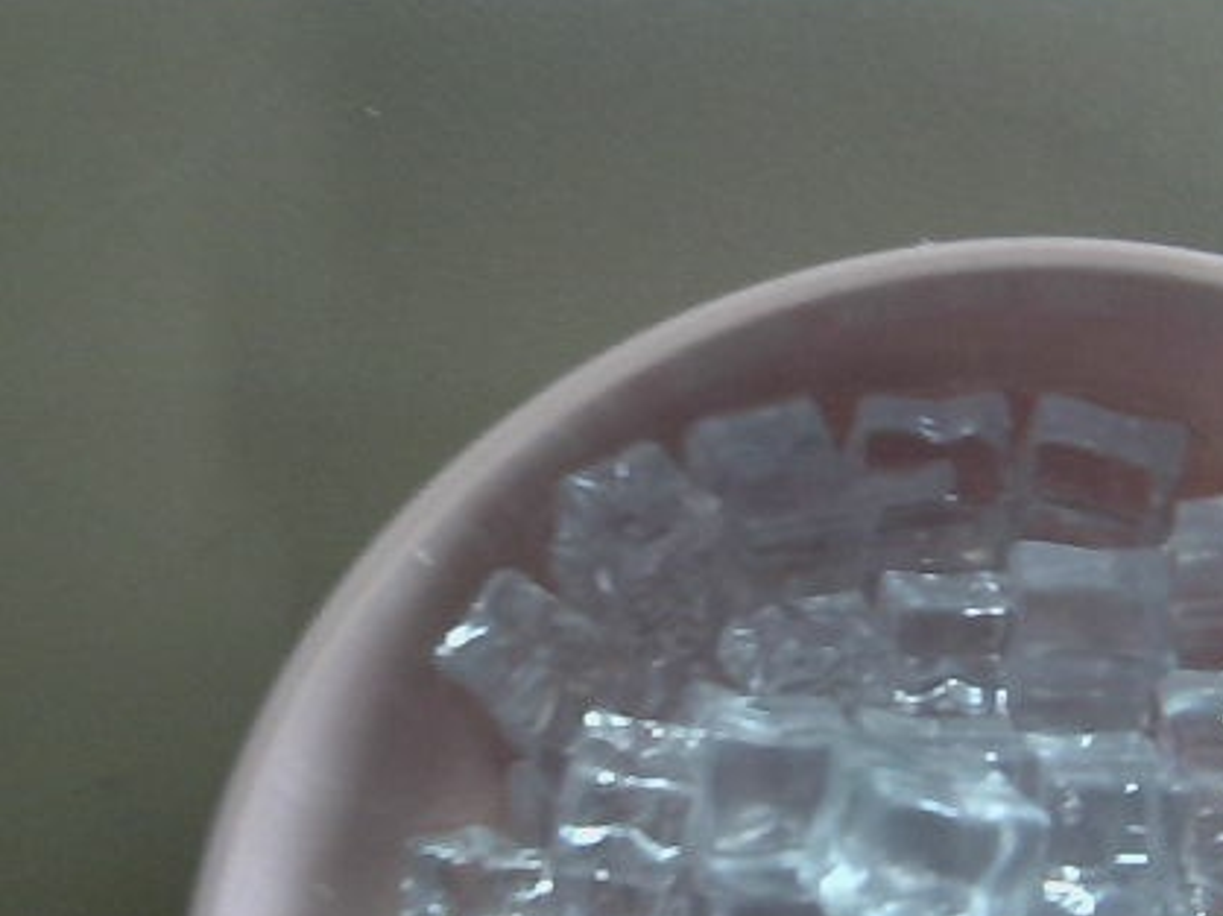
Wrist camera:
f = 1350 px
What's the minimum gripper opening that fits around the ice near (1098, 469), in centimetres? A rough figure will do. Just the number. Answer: 2
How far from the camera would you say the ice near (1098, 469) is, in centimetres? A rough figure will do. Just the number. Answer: 21
